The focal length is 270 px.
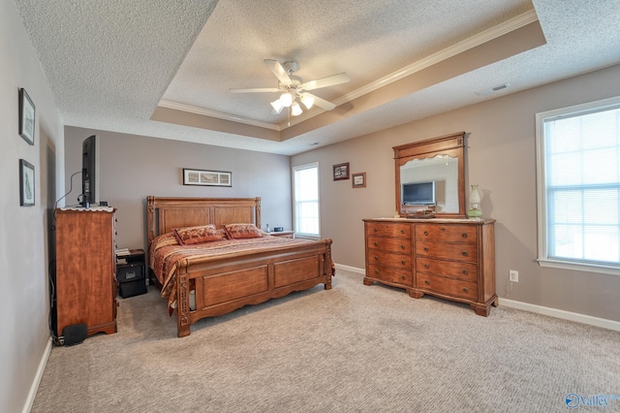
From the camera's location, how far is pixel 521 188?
9.92 ft

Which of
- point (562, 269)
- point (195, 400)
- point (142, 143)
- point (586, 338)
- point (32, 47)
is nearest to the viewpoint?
point (195, 400)

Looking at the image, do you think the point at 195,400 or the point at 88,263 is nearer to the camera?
the point at 195,400

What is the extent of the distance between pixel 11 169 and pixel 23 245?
511 millimetres

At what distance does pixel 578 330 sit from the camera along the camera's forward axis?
8.29 feet

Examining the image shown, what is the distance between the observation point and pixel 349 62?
288 centimetres

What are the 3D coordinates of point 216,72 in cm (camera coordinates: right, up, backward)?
(-104, 149, -300)

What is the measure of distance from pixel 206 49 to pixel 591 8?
2.98 metres

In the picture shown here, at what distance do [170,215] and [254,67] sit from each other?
2870 millimetres

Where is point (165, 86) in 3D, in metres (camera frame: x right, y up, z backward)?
(-1.49, 1.23, -2.78)

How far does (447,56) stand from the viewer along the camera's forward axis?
8.89ft

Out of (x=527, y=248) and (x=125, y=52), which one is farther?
(x=527, y=248)

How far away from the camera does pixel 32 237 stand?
1878 millimetres

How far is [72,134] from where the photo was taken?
3896mm

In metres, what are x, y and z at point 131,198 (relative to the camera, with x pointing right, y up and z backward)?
(-2.84, 0.13, -4.29)

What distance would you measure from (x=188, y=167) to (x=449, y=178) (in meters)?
4.23

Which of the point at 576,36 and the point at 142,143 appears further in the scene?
the point at 142,143

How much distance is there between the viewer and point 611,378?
1833 mm

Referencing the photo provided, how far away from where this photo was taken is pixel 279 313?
120 inches

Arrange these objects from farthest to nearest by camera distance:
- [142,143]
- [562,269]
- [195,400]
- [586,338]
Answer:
[142,143]
[562,269]
[586,338]
[195,400]

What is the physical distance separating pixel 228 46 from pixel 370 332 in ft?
9.85

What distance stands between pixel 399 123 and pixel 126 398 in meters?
4.28

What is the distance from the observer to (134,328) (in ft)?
9.06
